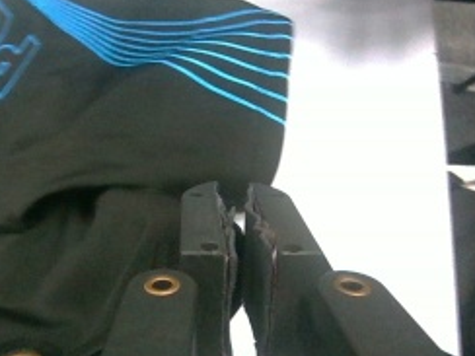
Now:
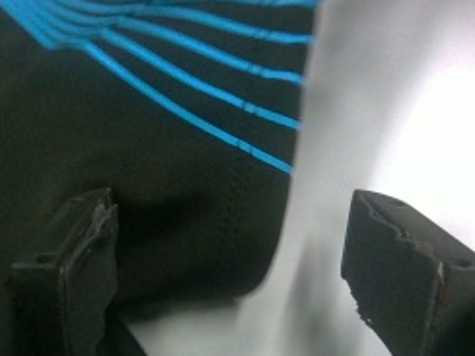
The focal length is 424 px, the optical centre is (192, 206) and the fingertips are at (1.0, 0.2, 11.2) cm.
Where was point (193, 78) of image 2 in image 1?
[231, 76]
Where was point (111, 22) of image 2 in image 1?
[172, 49]
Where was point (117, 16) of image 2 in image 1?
[174, 45]
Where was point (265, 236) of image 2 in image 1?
[274, 159]
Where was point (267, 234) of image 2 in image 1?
[275, 157]
